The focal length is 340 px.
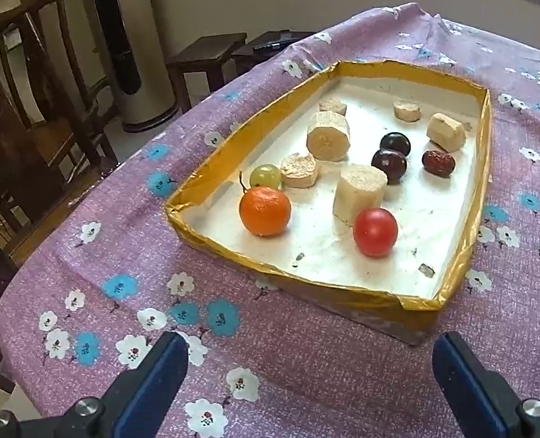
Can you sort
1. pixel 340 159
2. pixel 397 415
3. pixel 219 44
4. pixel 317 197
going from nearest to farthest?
pixel 397 415 < pixel 317 197 < pixel 340 159 < pixel 219 44

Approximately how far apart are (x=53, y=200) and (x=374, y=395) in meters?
0.868

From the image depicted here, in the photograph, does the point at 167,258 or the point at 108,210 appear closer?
the point at 167,258

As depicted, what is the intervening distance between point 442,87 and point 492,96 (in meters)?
0.091

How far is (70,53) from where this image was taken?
0.994m

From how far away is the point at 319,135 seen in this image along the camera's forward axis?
28.5 centimetres

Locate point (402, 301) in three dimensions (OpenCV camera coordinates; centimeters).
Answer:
(6.1, 3.8, 14.6)

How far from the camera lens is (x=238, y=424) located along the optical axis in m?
0.157

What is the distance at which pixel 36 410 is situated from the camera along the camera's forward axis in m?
0.169

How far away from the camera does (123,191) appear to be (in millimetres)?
297

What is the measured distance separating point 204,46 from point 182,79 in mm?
197

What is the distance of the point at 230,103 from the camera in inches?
13.32

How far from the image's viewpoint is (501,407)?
6.0cm

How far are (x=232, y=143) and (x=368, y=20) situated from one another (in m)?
0.393

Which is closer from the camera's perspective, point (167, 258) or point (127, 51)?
point (167, 258)

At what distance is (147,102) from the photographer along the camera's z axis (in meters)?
1.836

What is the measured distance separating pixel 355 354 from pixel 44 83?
1424 millimetres

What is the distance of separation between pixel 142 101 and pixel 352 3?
1248mm

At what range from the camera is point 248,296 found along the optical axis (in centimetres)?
21.6

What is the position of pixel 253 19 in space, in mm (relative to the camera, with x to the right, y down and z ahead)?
(-105, -1001, 1512)

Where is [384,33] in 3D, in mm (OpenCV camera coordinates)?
(191, -331, 517)

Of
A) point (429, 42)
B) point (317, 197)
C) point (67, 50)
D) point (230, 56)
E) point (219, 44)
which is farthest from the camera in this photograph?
point (219, 44)

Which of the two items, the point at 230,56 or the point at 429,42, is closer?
the point at 429,42
